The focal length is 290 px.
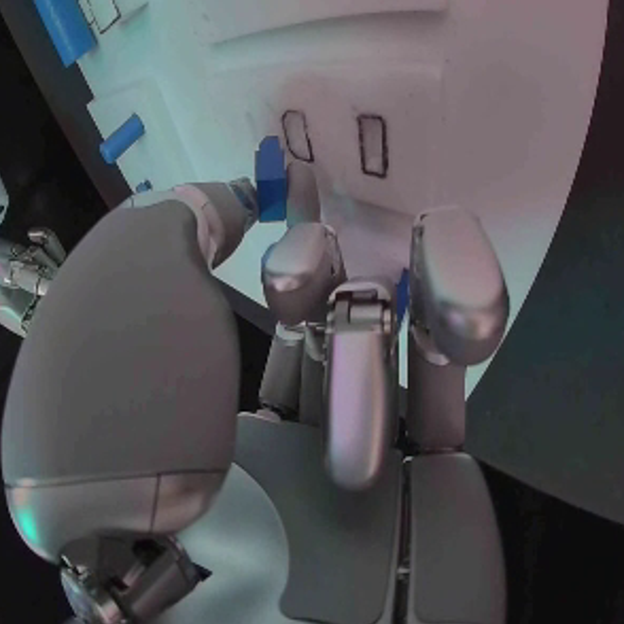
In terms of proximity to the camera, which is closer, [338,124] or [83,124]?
[338,124]

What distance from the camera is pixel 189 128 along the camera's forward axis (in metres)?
0.174

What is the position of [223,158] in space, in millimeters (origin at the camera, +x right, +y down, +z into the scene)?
(-57, -82, 177)

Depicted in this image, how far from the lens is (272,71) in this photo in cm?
10.7

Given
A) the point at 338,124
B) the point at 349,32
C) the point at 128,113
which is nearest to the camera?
the point at 349,32

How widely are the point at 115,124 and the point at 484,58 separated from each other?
0.935 ft

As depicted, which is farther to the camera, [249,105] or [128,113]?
[128,113]

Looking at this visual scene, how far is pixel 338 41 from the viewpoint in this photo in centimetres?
9.0

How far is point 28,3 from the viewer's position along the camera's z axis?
145 mm

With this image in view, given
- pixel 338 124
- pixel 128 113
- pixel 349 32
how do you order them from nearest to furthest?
1. pixel 349 32
2. pixel 338 124
3. pixel 128 113

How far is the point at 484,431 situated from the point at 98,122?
17.59 inches

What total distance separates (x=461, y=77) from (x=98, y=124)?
1.065ft

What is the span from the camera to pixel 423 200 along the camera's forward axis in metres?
0.115

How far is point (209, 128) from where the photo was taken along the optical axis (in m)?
0.163

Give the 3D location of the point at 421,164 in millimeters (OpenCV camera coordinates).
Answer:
(44, -44, 105)

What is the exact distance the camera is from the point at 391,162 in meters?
0.111

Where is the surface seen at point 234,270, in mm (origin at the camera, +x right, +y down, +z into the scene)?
(-84, -36, 308)

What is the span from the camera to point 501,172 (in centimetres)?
9.5

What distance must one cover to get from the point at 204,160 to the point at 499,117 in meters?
0.186

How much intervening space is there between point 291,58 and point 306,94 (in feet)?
0.047

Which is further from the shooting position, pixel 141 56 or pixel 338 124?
pixel 141 56

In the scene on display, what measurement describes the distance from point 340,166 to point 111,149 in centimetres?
16.6

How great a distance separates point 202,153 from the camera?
18.7 cm
